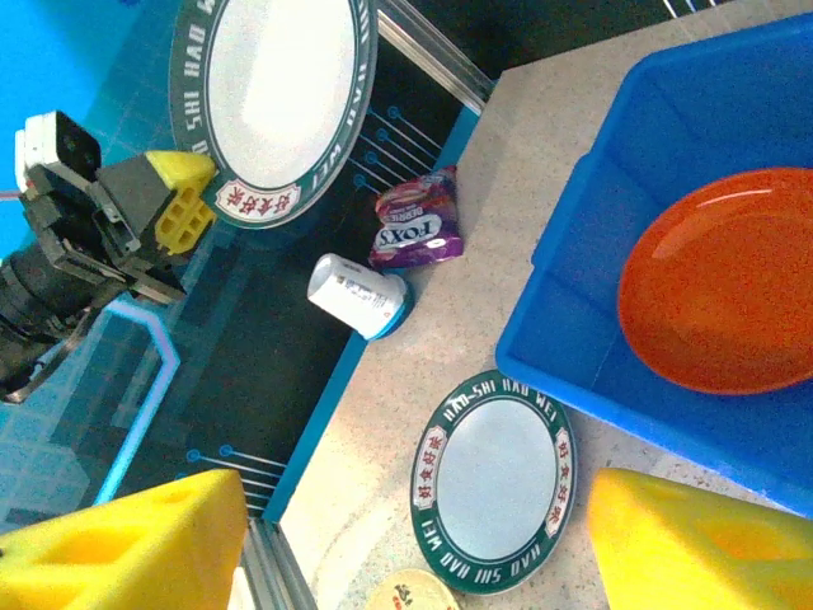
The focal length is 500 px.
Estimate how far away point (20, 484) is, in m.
0.592
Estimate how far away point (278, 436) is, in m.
0.737
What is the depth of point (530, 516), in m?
0.376
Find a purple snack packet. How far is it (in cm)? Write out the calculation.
Location: (417, 233)
Opposite edges: (380, 222), (457, 214)
Size in pixels = sqrt((457 - 380)^2 + (222 - 214)^2) = 77 px
Actual size ≈ 10.0 cm
Distance from the camera = focal length * actual size / size in pixels = 500 * 10.0 / 77 = 64.9 cm
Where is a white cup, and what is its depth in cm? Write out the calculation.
Location: (357, 295)
Opposite edges: (316, 262), (401, 321)
Size in pixels = sqrt((401 - 316)^2 + (321 - 262)^2) = 103 px
Actual size ≈ 12.7 cm
Distance from the camera = focal length * actual size / size in pixels = 500 * 12.7 / 103 = 61.7 cm
